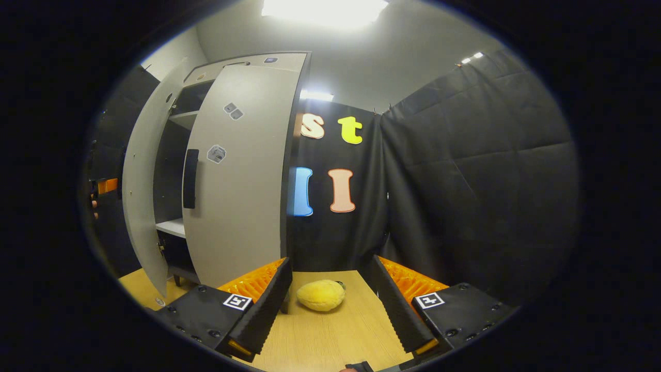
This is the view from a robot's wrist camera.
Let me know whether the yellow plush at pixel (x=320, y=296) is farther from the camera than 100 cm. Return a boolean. False
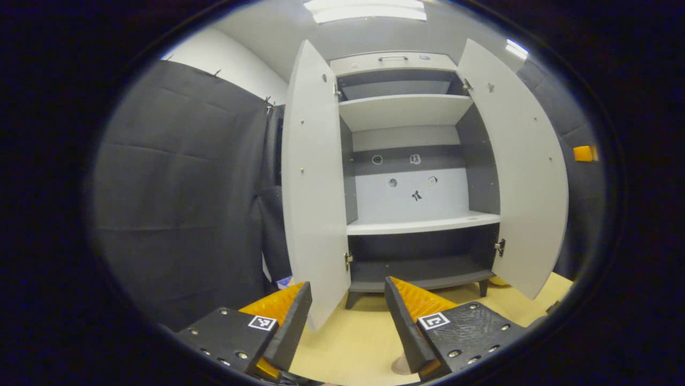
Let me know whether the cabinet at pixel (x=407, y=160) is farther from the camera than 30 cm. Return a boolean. True
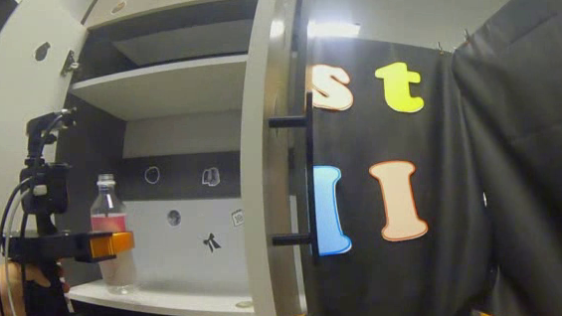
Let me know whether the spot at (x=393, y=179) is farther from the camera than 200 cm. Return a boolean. False
